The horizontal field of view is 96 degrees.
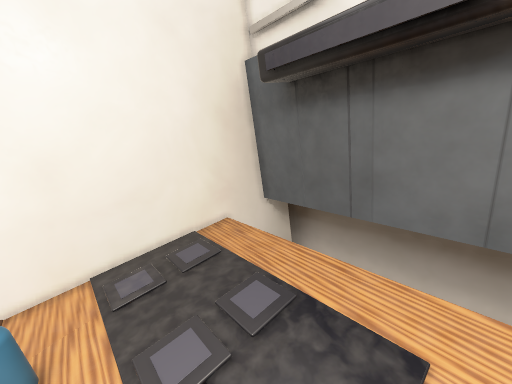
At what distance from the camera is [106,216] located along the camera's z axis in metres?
0.796

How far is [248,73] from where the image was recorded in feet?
3.556

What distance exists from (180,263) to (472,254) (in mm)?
1135

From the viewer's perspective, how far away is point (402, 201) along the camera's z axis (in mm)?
756

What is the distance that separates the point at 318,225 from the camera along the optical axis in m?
1.491

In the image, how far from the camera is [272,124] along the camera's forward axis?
1072 millimetres

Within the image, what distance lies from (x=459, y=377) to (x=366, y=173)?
575 millimetres

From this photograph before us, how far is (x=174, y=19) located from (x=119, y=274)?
0.929 m

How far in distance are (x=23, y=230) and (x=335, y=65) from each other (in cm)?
103.6

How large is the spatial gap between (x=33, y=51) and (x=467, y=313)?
1222mm

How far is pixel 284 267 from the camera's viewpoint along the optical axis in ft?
2.310

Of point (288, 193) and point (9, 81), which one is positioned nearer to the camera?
point (9, 81)

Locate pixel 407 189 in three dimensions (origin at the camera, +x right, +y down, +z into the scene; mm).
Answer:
(479, -8, 734)

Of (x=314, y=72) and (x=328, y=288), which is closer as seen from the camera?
(x=328, y=288)

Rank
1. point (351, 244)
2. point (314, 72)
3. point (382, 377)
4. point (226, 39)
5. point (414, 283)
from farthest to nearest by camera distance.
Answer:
1. point (351, 244)
2. point (414, 283)
3. point (226, 39)
4. point (314, 72)
5. point (382, 377)

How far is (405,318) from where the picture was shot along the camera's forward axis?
486 millimetres

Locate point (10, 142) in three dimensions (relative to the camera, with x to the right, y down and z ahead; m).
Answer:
(-0.660, -0.133, 0.624)

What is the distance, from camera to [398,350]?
1.380ft

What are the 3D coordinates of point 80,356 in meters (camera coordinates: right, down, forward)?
(-0.388, 0.363, 0.513)

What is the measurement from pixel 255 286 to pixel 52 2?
0.955 metres

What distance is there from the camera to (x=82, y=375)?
1.543 feet

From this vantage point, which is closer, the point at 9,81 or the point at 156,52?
the point at 9,81

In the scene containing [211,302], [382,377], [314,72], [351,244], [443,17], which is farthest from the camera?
[351,244]
